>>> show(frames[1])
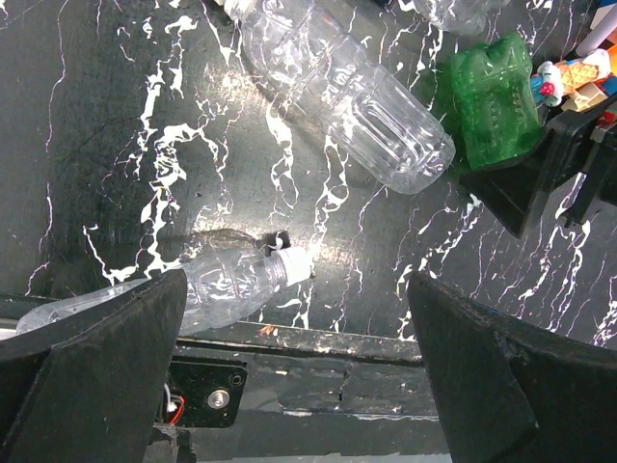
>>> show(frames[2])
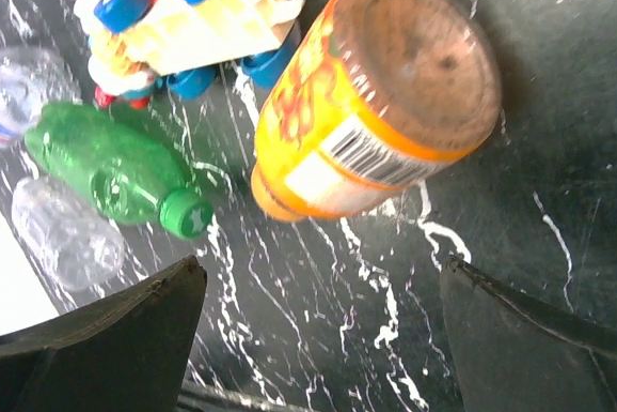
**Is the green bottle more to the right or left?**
Left

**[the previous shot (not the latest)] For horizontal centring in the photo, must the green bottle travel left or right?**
Left

